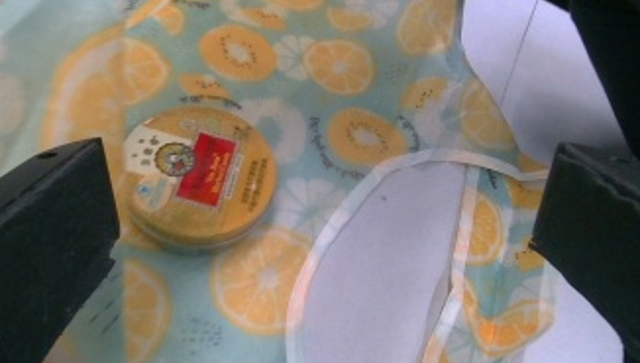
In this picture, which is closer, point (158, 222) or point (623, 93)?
point (158, 222)

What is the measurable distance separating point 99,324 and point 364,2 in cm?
25.9

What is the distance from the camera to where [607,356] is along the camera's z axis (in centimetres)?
23.3

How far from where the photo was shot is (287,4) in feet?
0.99

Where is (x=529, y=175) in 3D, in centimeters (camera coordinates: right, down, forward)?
(12.7, -0.3, 26.7)

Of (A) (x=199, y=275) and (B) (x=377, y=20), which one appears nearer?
(A) (x=199, y=275)

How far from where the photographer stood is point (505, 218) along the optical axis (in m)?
0.25

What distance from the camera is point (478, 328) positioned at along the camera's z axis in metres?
0.21

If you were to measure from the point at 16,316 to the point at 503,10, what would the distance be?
0.42m

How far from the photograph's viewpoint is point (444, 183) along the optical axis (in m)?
0.26

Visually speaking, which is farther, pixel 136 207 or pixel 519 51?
pixel 519 51

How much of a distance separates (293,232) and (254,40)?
0.448ft

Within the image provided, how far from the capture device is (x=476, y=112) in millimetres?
271

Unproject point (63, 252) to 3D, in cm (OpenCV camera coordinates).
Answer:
(-4.4, 1.2, 7.0)

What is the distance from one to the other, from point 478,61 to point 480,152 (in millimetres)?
102

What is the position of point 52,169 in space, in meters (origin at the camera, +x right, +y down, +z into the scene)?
(-0.046, -0.002, 0.070)

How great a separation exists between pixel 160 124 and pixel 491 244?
186 mm

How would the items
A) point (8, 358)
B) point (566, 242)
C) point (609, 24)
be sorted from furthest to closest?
point (609, 24) > point (566, 242) > point (8, 358)

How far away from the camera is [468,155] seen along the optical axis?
26.7 centimetres

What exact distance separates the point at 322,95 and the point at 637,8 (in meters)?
0.16

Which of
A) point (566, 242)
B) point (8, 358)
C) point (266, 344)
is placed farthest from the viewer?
point (266, 344)

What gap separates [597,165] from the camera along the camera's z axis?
7.7cm

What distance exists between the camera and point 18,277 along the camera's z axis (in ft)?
0.20
